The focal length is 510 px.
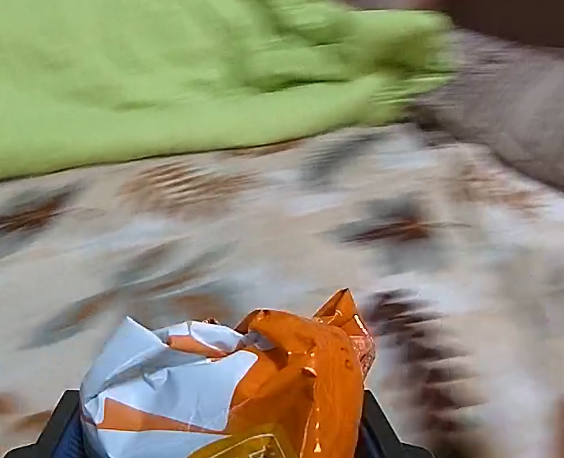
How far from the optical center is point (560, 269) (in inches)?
17.05

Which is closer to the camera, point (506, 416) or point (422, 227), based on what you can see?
point (506, 416)

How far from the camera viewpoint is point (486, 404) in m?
0.281

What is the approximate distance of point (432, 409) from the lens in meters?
0.276

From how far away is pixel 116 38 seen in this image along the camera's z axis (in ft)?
2.130

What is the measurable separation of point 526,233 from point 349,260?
0.704ft

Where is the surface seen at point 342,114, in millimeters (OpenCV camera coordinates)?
(90, -167, 728)

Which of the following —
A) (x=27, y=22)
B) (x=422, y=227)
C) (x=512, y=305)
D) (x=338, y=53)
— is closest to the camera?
(x=512, y=305)

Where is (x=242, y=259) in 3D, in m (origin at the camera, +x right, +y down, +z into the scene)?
(-0.031, 0.024, 0.399)

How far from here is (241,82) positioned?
739mm

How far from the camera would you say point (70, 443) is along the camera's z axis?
3.47 inches

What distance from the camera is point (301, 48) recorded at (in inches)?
28.96

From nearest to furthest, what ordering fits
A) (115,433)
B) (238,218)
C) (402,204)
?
(115,433) → (238,218) → (402,204)

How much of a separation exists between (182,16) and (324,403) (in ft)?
2.408

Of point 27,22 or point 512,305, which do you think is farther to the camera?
point 27,22

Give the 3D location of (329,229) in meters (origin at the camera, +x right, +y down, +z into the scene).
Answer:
(0.044, 0.001, 0.469)

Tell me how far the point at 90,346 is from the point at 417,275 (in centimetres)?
26.2

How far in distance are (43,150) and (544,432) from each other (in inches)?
21.85

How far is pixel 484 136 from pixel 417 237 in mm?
312

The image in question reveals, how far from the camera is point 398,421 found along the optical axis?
0.880 feet

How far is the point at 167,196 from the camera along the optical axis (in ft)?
1.662

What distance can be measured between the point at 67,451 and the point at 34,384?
0.217m
